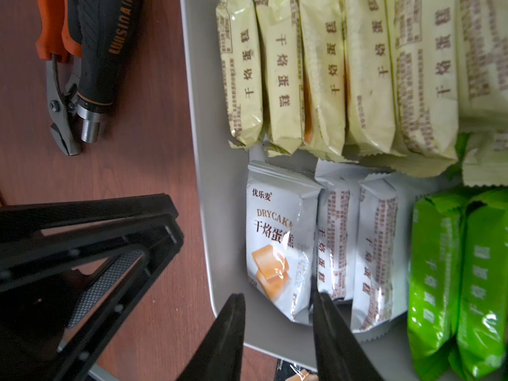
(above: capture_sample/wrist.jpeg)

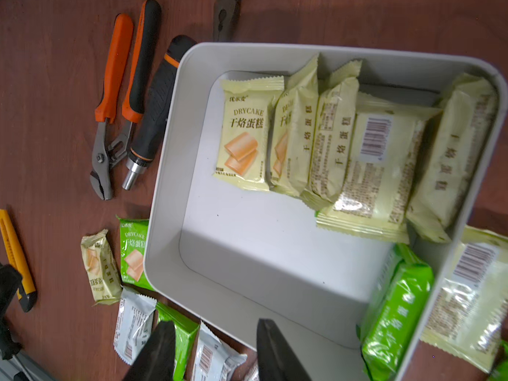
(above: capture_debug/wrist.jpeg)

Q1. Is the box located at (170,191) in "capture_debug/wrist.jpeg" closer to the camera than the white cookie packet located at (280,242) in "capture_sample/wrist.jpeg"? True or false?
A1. false

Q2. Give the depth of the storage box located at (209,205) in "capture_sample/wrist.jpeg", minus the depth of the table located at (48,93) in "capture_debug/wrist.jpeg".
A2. -23.9 cm

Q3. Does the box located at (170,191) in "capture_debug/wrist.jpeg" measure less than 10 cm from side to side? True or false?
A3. false

